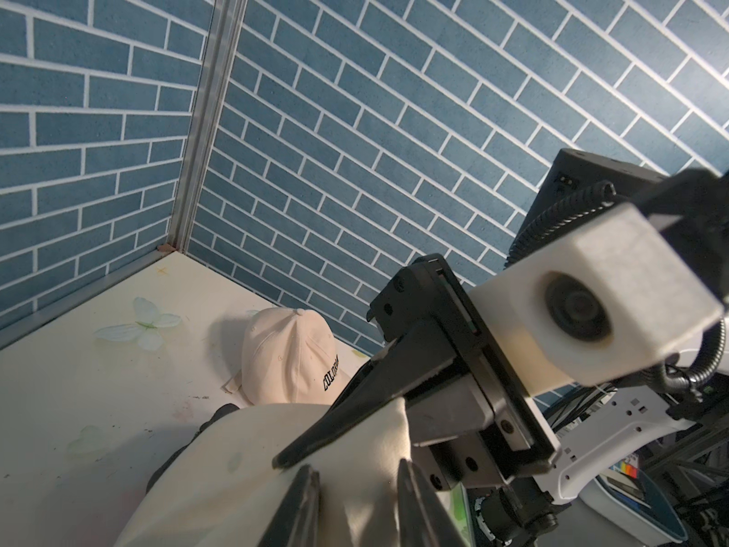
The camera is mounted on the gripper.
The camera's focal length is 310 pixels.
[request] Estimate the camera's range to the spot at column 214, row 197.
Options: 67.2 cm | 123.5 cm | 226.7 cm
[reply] 67.2 cm
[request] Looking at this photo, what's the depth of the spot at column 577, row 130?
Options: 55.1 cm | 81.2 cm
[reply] 55.1 cm
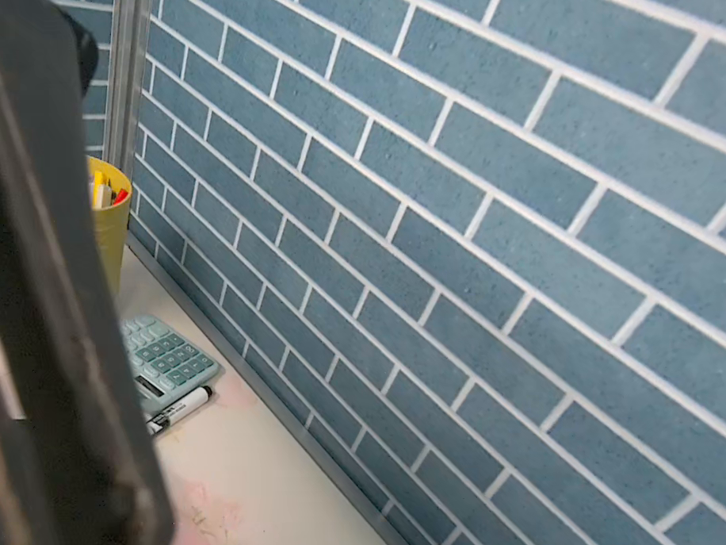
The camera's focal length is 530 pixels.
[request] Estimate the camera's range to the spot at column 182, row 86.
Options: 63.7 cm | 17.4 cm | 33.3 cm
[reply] 63.7 cm
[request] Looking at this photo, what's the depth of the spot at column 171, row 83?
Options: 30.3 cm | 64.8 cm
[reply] 64.8 cm
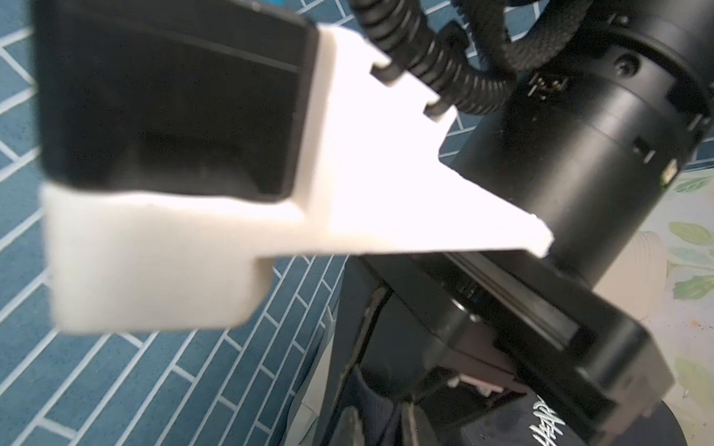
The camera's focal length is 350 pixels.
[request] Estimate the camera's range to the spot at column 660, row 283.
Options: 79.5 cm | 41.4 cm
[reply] 41.4 cm
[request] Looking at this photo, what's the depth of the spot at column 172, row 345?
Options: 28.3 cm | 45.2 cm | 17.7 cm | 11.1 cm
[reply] 45.2 cm
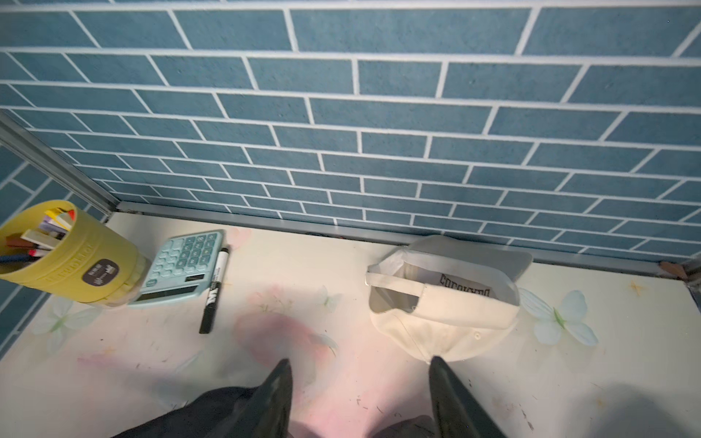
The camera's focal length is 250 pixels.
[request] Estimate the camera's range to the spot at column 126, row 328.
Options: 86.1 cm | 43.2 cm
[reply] 43.2 cm
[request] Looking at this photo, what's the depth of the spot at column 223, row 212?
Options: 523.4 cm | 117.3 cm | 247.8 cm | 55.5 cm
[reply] 55.5 cm
